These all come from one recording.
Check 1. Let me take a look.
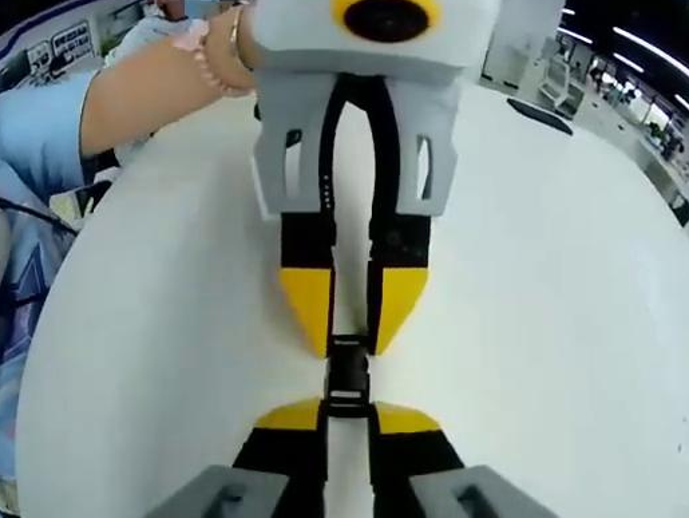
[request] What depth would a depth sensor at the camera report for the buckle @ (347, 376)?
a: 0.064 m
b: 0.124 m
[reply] b
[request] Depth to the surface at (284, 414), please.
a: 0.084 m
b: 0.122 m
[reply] a
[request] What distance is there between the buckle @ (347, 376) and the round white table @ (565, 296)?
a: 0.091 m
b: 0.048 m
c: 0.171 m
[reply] c
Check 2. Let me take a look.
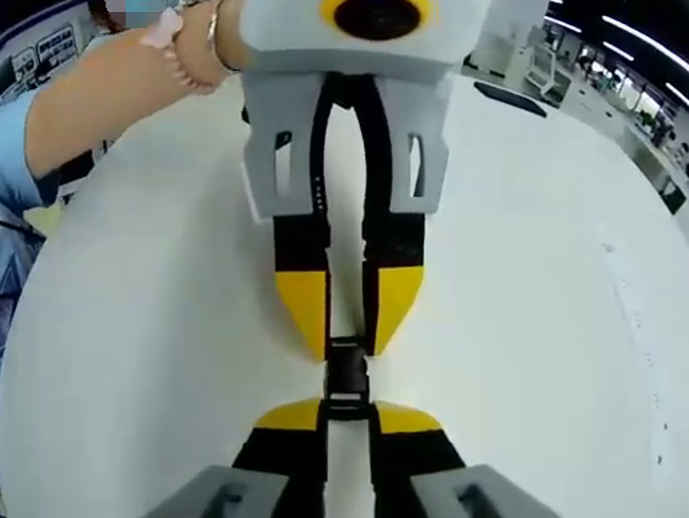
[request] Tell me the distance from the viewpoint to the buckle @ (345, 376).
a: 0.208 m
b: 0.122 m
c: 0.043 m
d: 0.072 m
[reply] b
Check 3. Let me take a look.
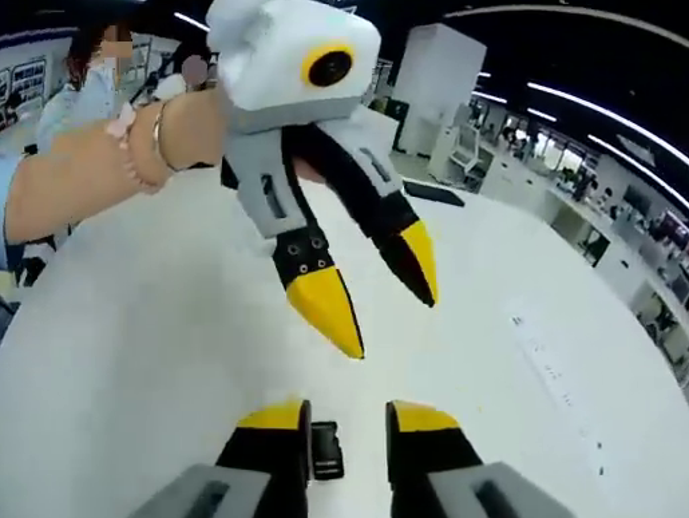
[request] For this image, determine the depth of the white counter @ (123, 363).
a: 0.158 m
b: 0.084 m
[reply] a
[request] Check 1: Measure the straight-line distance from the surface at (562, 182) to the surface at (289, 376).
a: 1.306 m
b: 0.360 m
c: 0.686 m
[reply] b
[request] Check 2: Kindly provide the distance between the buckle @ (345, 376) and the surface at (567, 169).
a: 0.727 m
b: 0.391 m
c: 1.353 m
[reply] b
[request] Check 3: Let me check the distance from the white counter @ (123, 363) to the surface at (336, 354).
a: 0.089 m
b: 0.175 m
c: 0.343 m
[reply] b
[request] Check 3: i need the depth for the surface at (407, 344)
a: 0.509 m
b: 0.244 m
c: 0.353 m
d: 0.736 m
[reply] b
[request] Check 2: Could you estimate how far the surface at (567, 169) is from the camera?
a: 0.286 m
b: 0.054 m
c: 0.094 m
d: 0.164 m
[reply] a
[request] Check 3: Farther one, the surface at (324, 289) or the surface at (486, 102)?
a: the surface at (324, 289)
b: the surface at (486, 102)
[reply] b
